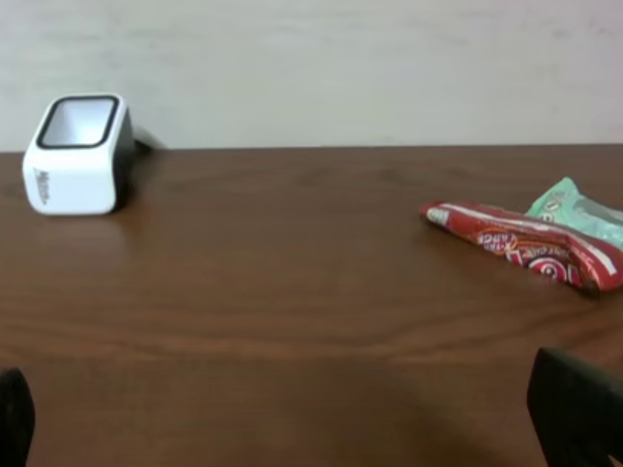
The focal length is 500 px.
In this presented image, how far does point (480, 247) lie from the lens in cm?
43.3

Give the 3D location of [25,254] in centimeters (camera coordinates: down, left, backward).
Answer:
(1.8, 25.2, -41.4)

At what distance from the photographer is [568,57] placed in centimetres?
56.1

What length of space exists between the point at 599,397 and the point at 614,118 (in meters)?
0.624

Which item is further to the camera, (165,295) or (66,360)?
(165,295)

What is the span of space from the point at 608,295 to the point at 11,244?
1.618ft

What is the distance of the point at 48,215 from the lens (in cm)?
46.9

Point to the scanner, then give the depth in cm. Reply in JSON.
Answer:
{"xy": [77, 153], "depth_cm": 43.5}

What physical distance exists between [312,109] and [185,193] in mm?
183

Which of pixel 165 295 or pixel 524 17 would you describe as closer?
pixel 165 295

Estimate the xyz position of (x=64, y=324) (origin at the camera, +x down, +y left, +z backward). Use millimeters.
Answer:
(66, 178, -344)

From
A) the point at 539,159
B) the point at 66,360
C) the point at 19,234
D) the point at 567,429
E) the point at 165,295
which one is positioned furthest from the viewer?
the point at 539,159

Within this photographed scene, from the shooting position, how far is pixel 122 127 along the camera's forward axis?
1.568 feet

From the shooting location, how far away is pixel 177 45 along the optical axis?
0.535 m

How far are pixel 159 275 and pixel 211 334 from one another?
0.084 m

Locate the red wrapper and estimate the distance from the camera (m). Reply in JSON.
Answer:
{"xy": [524, 244], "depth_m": 0.400}

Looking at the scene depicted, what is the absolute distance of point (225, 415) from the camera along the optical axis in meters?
0.284

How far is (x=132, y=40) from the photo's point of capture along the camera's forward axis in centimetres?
53.1

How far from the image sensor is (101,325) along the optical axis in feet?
1.126
